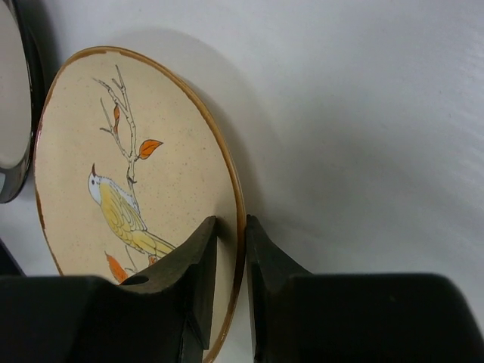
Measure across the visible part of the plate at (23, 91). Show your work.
True size ≈ 14.2 cm
Edges: (22, 20), (22, 186)
Apparent size = 186 - 20 = 166 px
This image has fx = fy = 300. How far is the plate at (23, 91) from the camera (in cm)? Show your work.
Distance from the camera = focal length × true size / apparent size = 300 × 14.2 / 166 = 25.7 cm
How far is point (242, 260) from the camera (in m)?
0.145
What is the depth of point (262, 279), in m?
0.075
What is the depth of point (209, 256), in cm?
9.5
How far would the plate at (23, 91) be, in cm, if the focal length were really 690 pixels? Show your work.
Distance from the camera = focal length × true size / apparent size = 690 × 14.2 / 166 = 59.0 cm
